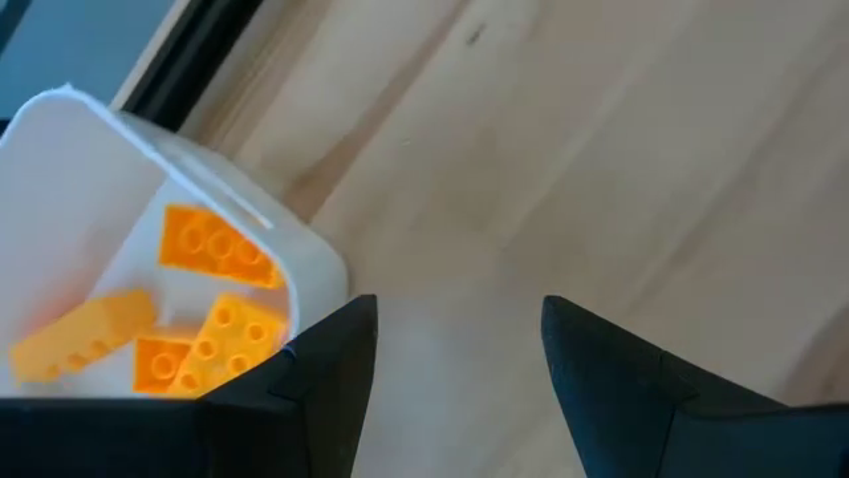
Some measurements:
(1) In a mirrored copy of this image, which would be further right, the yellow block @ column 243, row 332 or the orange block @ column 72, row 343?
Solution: The orange block
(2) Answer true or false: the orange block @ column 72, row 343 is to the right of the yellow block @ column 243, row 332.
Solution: False
